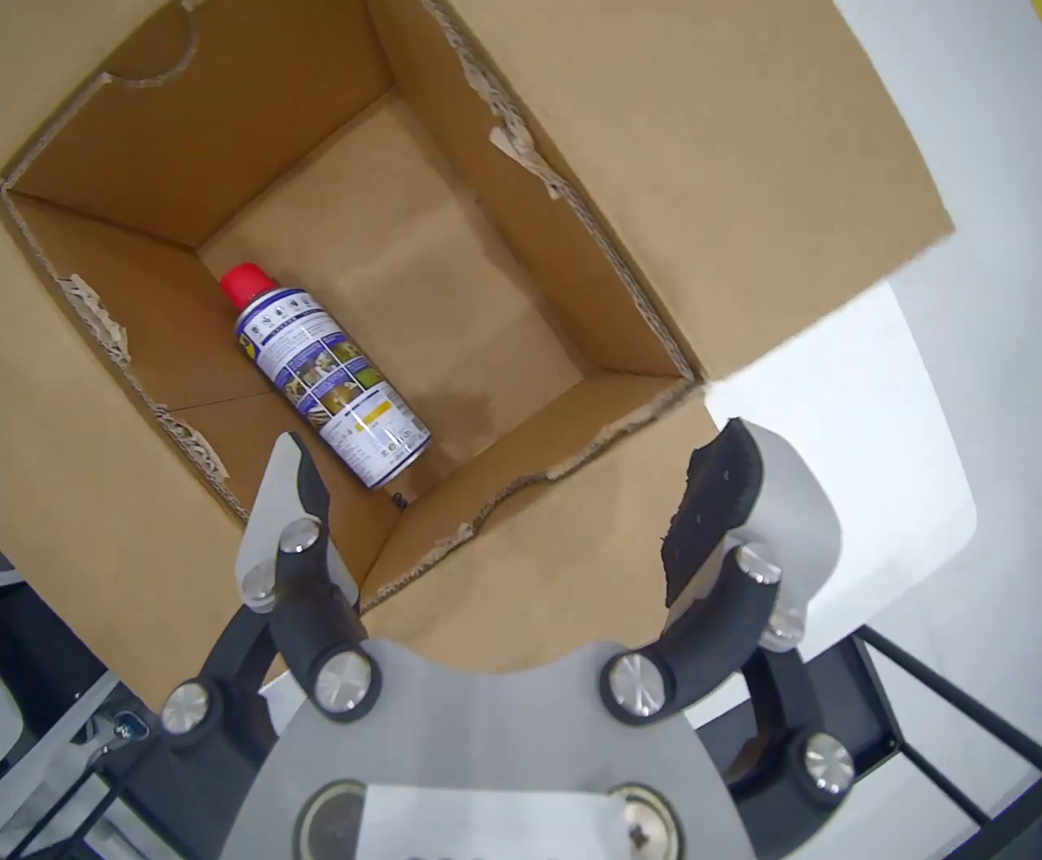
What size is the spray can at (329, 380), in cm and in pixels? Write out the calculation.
Physical size: about 19.6 cm
Edge pixels: (229, 269), (407, 467)
Apparent size = sqrt((407 - 229)^2 + (467 - 269)^2) = 266 px
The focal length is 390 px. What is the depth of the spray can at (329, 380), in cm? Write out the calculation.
Distance = focal length * physical size / apparent size = 390 * 19.6 / 266 = 28.7 cm
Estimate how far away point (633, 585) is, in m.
0.206
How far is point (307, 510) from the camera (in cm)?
8.7
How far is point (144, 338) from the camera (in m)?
0.204
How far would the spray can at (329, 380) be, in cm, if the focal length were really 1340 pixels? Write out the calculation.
Distance = focal length * physical size / apparent size = 1340 * 19.6 / 266 = 98.7 cm
